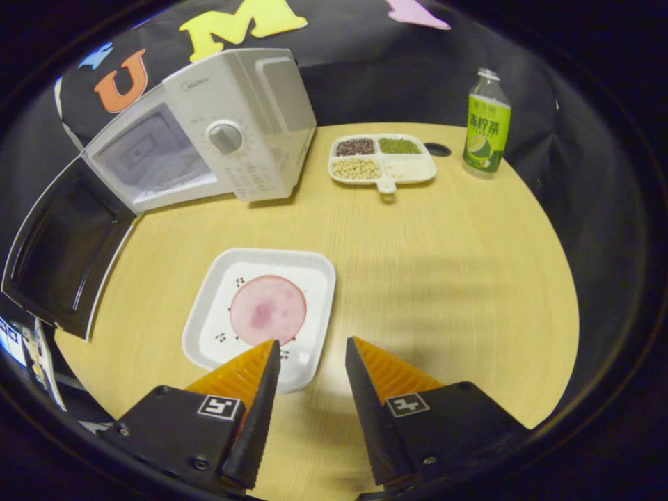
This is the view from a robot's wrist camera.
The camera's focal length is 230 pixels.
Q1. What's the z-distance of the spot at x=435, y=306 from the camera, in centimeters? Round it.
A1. 19 cm

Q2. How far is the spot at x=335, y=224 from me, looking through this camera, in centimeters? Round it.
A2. 26 cm

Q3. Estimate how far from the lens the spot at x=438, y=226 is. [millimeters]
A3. 238 mm

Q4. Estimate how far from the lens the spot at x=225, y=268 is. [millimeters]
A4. 241 mm

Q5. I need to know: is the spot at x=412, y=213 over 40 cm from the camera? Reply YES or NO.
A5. NO

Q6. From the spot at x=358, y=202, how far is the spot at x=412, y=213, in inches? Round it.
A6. 3 in

